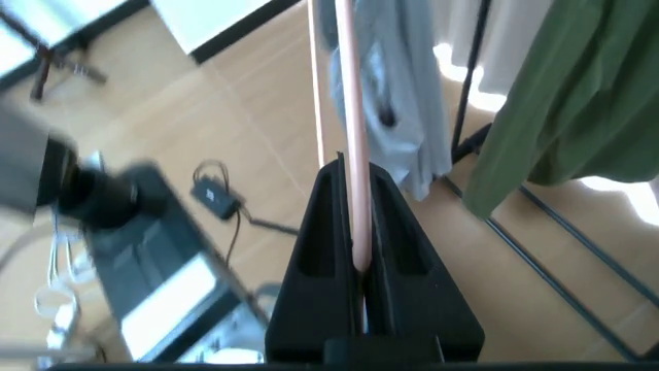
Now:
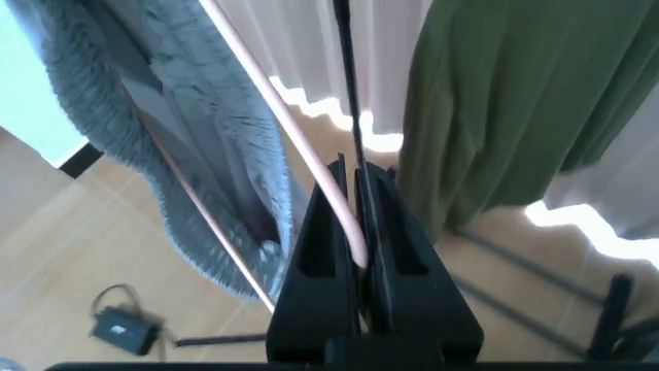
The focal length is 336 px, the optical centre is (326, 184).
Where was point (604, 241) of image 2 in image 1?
out of view
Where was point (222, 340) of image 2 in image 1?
[288, 231]
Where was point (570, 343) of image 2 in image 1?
[624, 343]
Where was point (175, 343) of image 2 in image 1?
[249, 220]
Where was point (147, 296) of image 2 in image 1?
[235, 178]
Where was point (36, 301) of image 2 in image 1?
[154, 157]
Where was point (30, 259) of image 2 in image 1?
[155, 123]
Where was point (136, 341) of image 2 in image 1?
[221, 208]
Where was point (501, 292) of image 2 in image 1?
[564, 273]
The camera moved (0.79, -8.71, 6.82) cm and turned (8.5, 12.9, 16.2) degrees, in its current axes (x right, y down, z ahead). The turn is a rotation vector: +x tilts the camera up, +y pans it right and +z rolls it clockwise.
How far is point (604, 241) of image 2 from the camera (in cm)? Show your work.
Match in image 1: out of view, so can't triangulate
Depth ≈ 96.2 cm
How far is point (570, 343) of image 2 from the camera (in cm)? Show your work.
Match in image 1: (624, 343)
Lens distortion: small
With the camera's turn undone = (624, 343) rotated by (-8.5, -12.9, -16.2) degrees = (556, 302)
Disparity in y = 302 - 343 = -41 px
Pixels from centre = 302 - 184 = 118 px
Depth = (focal length × move down - pixels from centre × move ahead) / disparity = (336 × (-8.71) - 118 × 6.82) / (-41) = (-2926.56 - 804.76) / (-41) = -3731.32 / (-41) = 91.0 cm
